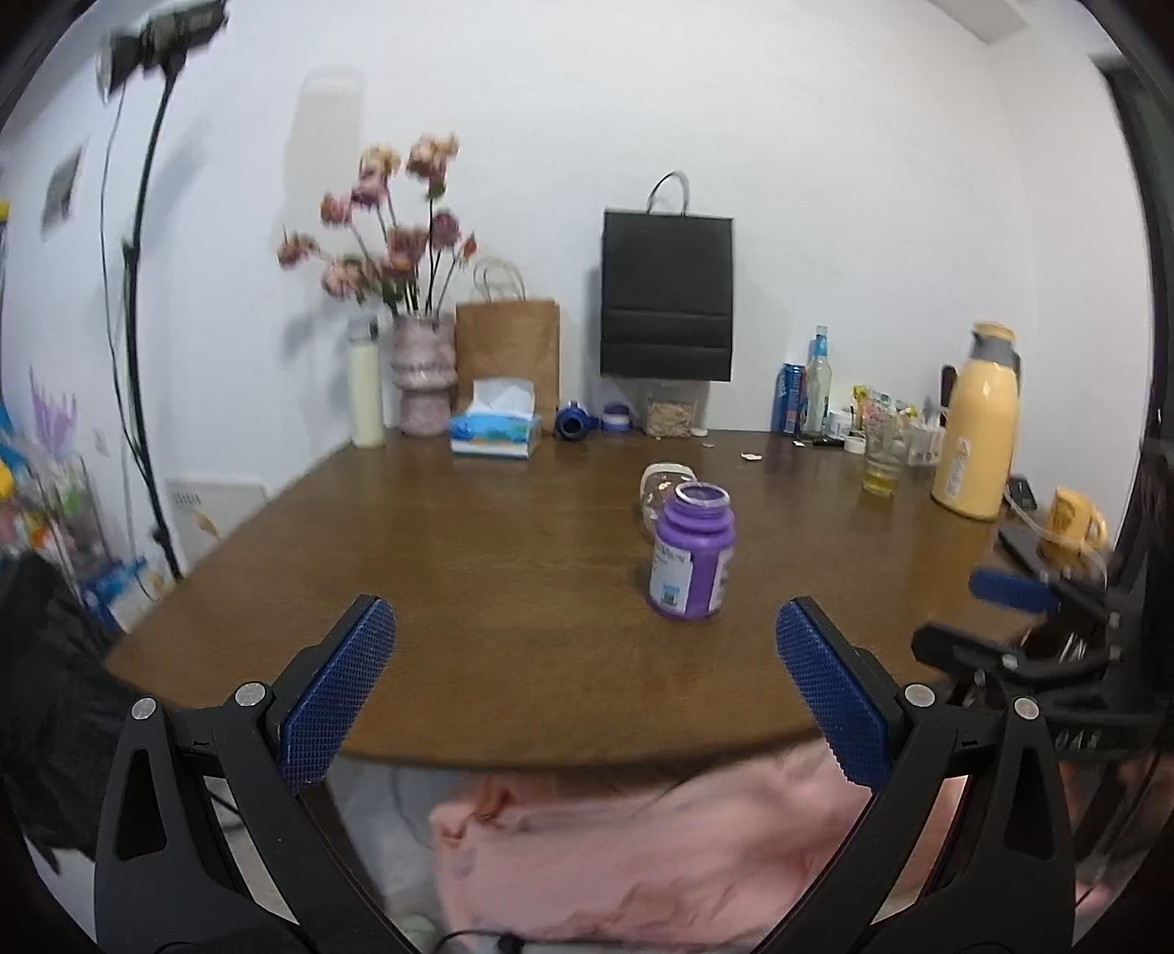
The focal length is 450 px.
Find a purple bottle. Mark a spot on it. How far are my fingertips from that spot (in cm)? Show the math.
Where the fingertips would meet: pixel (583, 586), depth ≈ 13.1 cm
Purple bottle: pixel (691, 552), depth ≈ 31.8 cm
Ahead = object depth − fingertip depth = 31.8 − 13.1 = 18.7 cm
Right of the fingertips ≈ 7.8 cm
Down from the fingertips ≈ 2.6 cm
Straight-line distance = √(ahead² + right² + down²) = √(18.7² + 7.8² + 2.6²) = 20.4 cm
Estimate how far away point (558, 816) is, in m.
0.270
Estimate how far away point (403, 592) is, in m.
0.351
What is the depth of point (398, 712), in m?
0.228
